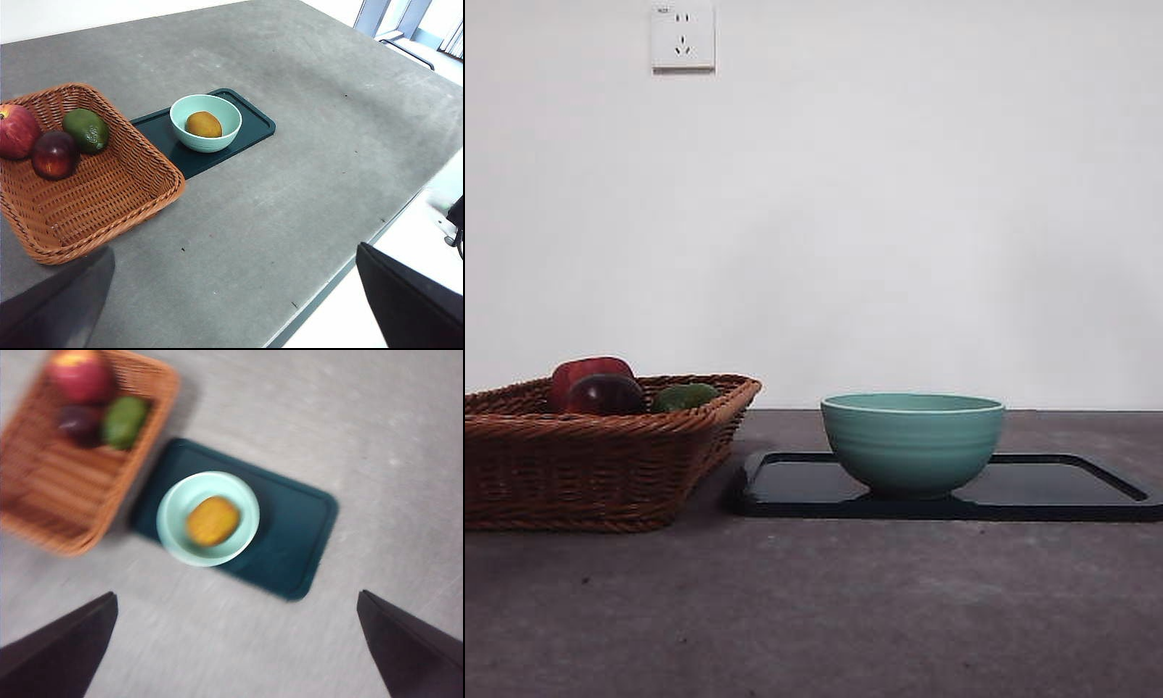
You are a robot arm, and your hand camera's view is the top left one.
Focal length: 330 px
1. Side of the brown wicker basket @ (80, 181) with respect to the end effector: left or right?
left
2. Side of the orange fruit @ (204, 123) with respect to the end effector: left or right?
left
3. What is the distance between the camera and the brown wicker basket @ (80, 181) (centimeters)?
roughly 47.1 cm
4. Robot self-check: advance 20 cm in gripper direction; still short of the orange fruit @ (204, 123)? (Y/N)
Y
